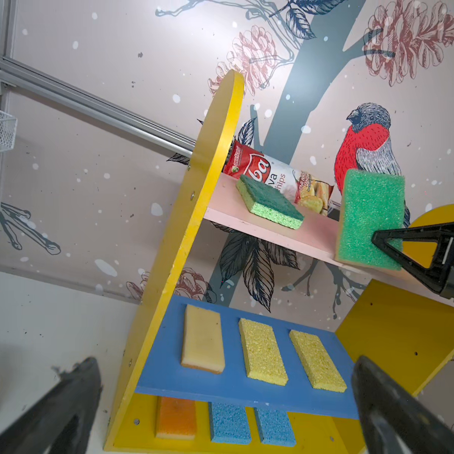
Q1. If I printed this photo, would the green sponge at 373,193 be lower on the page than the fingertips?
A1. no

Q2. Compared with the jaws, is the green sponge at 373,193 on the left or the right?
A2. right

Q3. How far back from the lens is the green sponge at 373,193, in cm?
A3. approx. 32 cm

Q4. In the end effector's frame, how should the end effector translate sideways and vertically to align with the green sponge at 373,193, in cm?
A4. 19 cm to the right, 3 cm down

